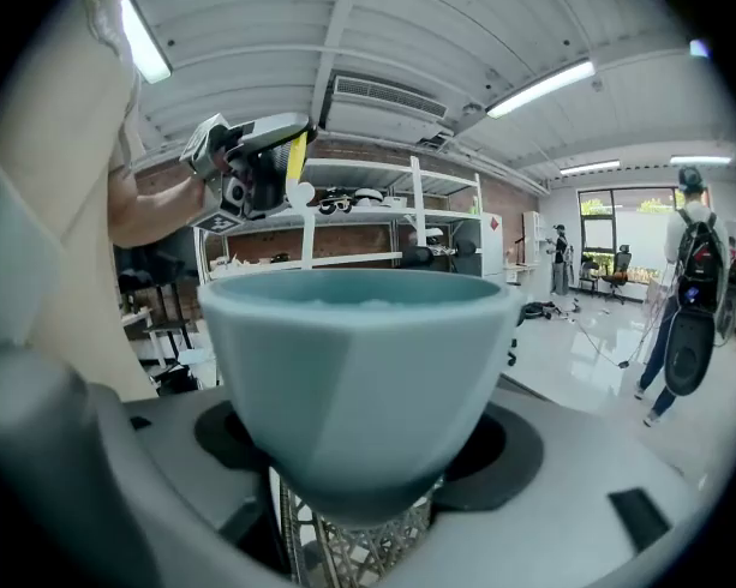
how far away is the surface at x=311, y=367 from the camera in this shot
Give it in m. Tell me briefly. Somewhere near 0.07 m.
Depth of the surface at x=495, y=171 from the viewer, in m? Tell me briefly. It's 2.53 m away.
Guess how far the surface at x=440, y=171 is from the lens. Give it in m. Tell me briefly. It's about 2.38 m away.
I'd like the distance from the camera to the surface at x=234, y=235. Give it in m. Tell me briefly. The camera is 1.65 m from the surface at x=234, y=235.
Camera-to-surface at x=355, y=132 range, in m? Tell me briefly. I'd say 1.75 m.
